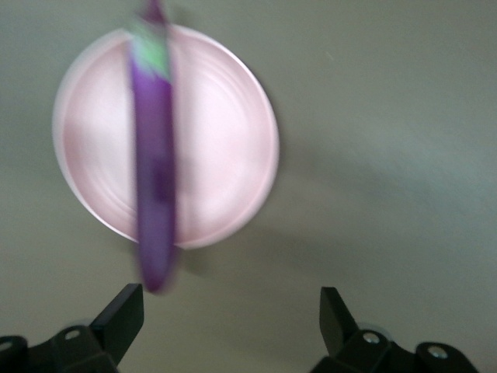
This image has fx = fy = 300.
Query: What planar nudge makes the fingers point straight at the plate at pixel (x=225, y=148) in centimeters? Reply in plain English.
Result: Just 1.4 centimetres to the left and 9.0 centimetres up.
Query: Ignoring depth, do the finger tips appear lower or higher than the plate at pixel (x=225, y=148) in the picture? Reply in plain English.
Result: The finger tips are lower in the picture.
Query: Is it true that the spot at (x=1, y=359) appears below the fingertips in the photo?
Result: Yes.
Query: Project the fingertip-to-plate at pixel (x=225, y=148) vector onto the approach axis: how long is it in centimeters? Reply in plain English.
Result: It's 13.5 centimetres.
